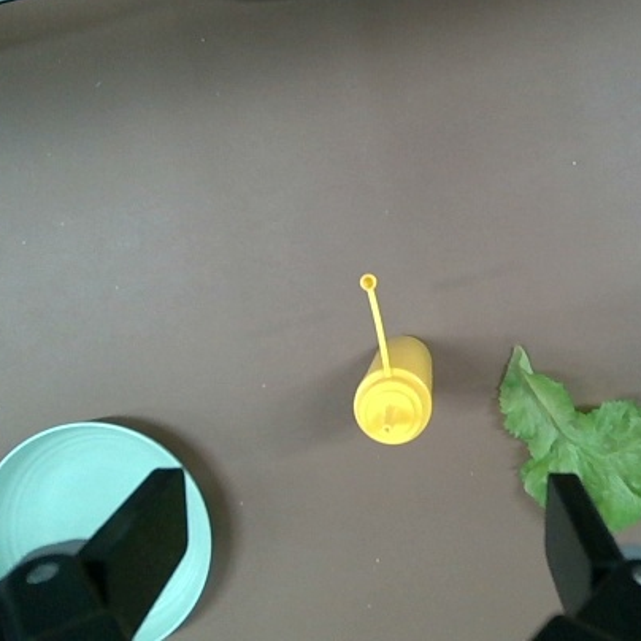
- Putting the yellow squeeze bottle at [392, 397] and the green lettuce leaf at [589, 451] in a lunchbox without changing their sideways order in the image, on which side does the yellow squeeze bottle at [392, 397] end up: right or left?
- Left.
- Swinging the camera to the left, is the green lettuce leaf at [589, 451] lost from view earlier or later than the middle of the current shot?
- Earlier.
